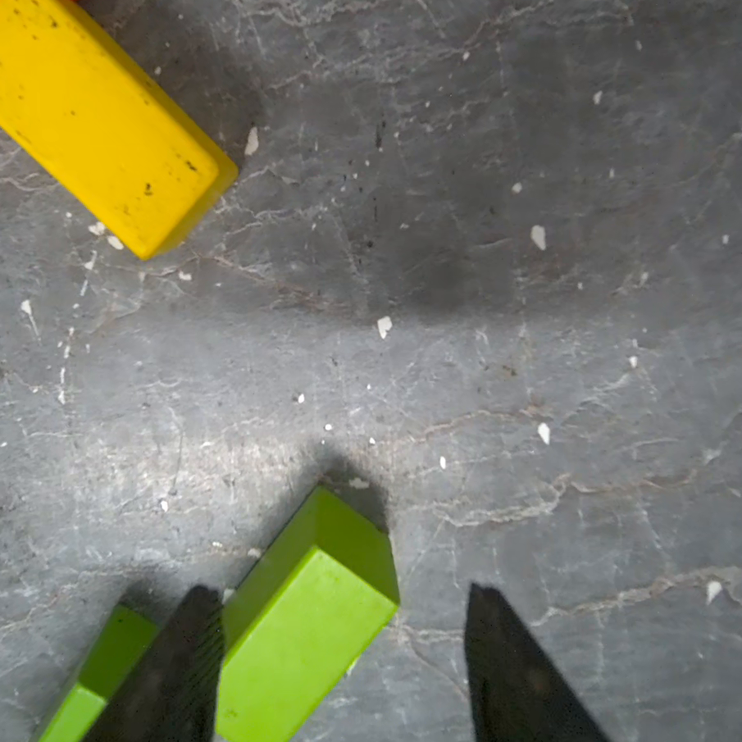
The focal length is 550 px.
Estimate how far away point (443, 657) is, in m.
0.185
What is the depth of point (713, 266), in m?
0.162
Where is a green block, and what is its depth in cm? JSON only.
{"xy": [316, 601], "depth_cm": 14.7}
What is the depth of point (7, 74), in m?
0.121
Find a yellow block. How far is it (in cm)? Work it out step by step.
Location: (47, 75)
Endpoints: (42, 164), (136, 64)
Size in pixels = sqrt((136 - 42)^2 + (164 - 64)^2) = 137 px
Actual size: about 3.0 cm
Distance from the camera = focal length * actual size / size in pixels = 550 * 3.0 / 137 = 12.0 cm
